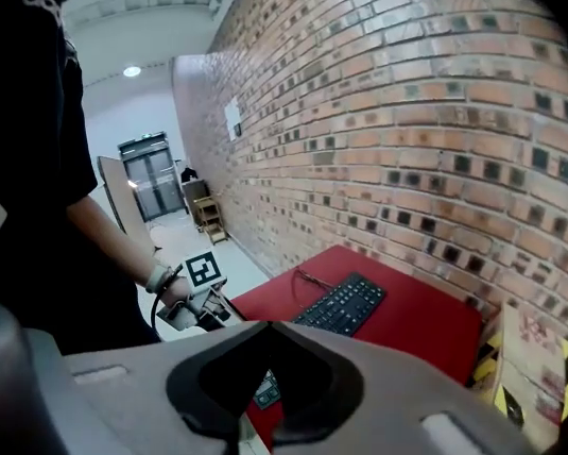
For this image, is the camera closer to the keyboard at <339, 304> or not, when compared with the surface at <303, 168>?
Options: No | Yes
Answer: Yes
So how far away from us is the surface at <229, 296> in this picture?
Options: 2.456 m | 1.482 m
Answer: 1.482 m
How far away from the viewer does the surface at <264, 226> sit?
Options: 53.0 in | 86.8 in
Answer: 53.0 in
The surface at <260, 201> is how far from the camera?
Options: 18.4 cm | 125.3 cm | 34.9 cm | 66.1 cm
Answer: 125.3 cm
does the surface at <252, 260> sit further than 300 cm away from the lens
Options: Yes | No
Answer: No
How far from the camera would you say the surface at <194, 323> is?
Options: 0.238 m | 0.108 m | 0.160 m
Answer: 0.238 m
